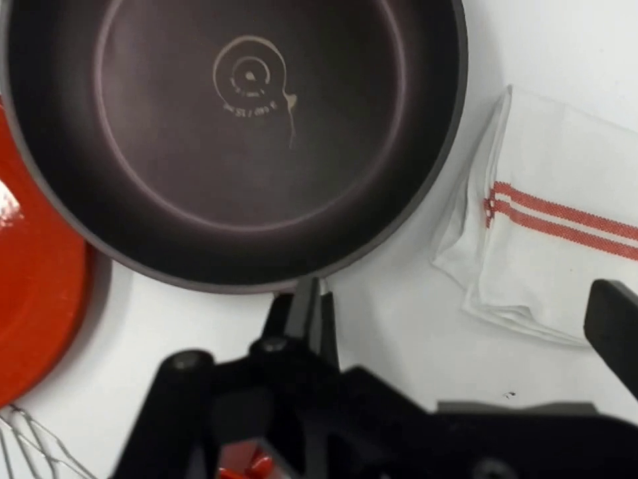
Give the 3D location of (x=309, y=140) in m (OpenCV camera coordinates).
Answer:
(-0.007, -0.078, 0.387)

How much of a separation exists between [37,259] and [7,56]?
14.7cm

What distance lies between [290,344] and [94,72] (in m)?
0.343

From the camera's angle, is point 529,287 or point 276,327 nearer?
point 276,327

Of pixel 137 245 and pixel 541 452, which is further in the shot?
pixel 137 245

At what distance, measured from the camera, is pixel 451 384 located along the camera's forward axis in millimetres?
393

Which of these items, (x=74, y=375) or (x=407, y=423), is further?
(x=74, y=375)

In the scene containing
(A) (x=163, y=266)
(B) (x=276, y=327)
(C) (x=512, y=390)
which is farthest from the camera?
(C) (x=512, y=390)

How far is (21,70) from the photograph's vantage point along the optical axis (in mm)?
339

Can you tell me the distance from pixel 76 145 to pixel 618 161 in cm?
40.7

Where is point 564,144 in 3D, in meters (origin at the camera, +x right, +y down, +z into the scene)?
(0.194, -0.076, 0.371)

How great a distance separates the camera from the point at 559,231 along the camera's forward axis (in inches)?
14.70

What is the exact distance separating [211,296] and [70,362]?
0.413 ft

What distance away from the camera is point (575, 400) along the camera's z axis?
15.19 inches

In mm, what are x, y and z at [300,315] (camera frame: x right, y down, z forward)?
(-5, 20, 131)

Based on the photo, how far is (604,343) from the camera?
14.4cm

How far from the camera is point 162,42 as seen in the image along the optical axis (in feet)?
1.273

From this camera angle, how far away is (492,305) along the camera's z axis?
38.6 cm

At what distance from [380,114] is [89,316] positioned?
0.283 metres

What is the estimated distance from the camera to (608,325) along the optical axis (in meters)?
0.141

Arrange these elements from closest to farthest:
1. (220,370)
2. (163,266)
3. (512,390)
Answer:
(220,370), (163,266), (512,390)

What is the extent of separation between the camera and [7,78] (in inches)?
12.85

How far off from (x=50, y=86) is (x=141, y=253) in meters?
0.134
